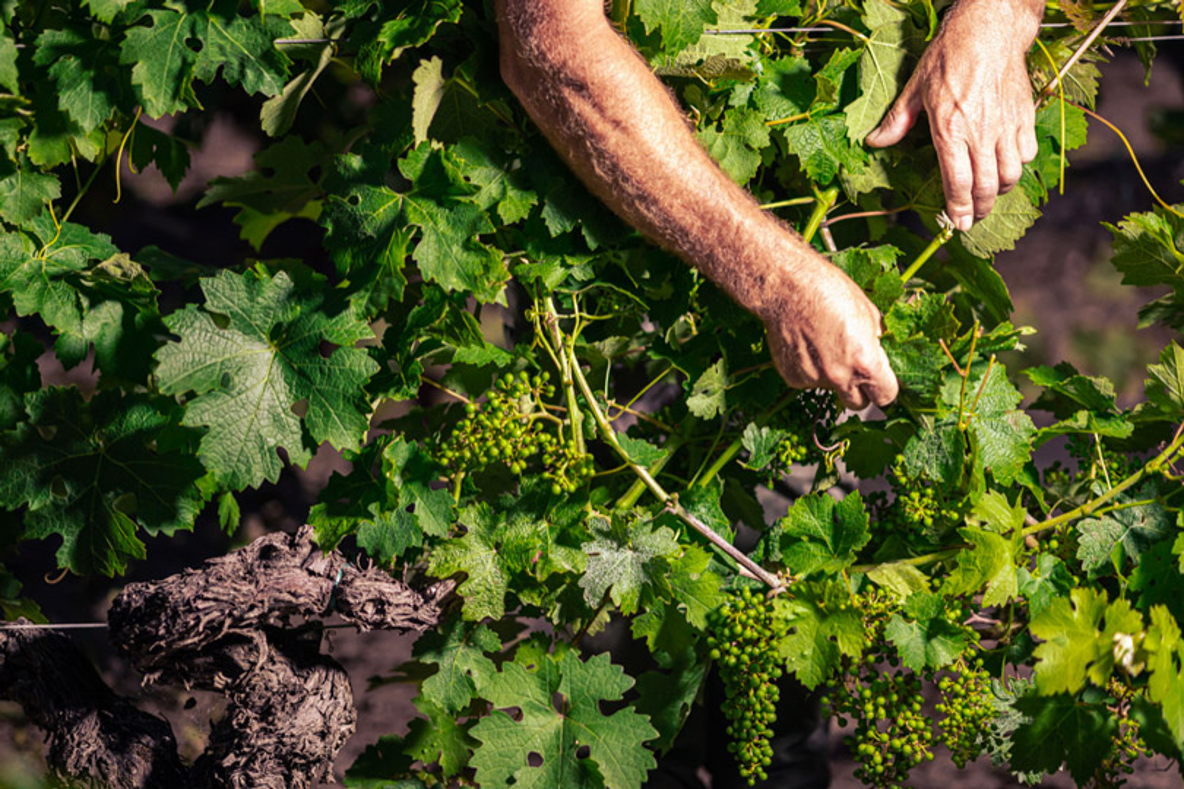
Prompt: In the real world, how wide is the grape stem near [648, 478]? (in m)
Response: 0.007 metres

Prompt: Need to know how long the grape stem near [648, 478] is before moving on.
(1) 0.061 metres
(2) 0.249 metres
(3) 0.124 metres
Response: 2

Prompt: How far should the jaws open to grab the grape bunch near [516, 436]?
(1) 0.030 metres
(2) 0.064 metres
Response: 2

Prompt: I'd like to know the width of the green vine leaf near [265, 373].
(1) 0.070 metres
(2) 0.144 metres
Response: 2

